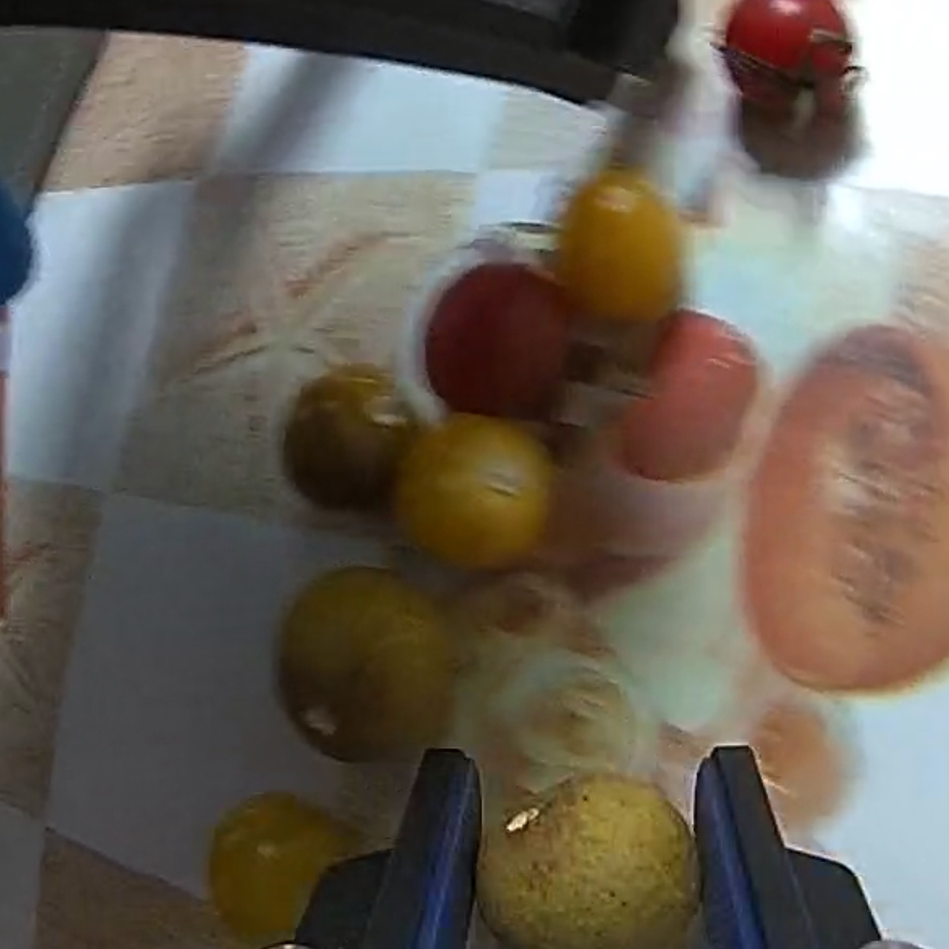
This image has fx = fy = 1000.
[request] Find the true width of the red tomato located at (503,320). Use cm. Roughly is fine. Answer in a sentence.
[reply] The red tomato located at (503,320) is approximately 2 centimetres in width.
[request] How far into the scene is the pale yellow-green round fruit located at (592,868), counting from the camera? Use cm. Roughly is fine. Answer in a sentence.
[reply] The distance from the camera to the pale yellow-green round fruit located at (592,868) is 10 centimetres.
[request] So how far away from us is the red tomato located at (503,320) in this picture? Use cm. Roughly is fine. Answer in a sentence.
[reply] In this image, the depth of the red tomato located at (503,320) is roughly 13 centimetres.
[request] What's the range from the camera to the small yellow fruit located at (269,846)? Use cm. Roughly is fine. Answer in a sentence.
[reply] From where the picture was taken, the small yellow fruit located at (269,846) is about 13 centimetres away.
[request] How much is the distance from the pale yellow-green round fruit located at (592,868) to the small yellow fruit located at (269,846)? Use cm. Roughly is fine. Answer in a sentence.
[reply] A straight line from the pale yellow-green round fruit located at (592,868) to the small yellow fruit located at (269,846) would be 5 centimetres long.
